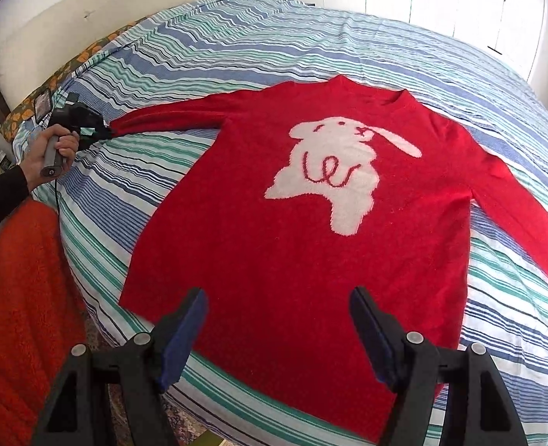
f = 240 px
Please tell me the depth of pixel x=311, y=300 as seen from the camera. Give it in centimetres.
19.1 centimetres.
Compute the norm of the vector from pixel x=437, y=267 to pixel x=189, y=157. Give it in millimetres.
336 millimetres.
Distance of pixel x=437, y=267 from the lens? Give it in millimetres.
189 millimetres.
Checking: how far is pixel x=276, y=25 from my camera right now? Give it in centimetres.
74.2 centimetres.
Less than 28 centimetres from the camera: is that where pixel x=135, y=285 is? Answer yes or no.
Yes.
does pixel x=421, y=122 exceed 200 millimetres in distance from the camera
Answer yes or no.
Yes.
